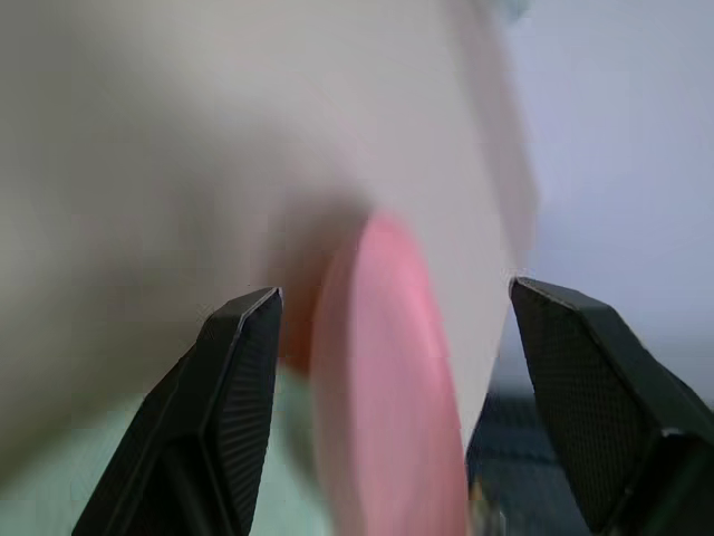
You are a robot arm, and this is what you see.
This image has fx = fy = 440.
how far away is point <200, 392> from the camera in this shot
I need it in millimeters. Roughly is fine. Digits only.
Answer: 63
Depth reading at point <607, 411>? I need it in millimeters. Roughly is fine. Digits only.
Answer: 66
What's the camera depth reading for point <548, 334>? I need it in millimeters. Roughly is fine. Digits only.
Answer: 85
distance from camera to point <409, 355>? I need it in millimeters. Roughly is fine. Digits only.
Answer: 285
